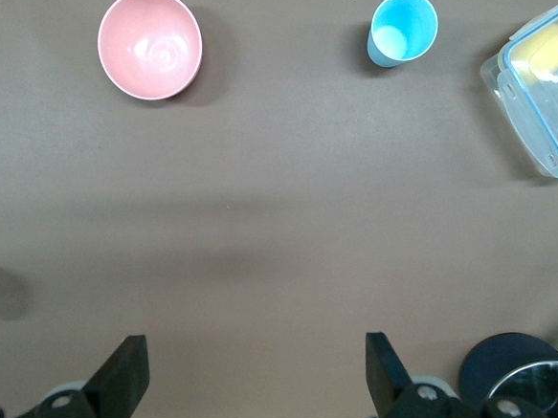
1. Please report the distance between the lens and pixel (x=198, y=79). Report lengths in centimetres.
roughly 52.0 cm
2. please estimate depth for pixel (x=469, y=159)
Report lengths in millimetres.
roughly 518 mm
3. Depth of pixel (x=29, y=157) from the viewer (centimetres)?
roughly 54.9 cm
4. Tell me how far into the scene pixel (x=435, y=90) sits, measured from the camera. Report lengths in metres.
roughly 0.506 m
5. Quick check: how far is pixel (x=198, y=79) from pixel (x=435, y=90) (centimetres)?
roughly 33.1 cm
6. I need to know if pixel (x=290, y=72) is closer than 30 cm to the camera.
no
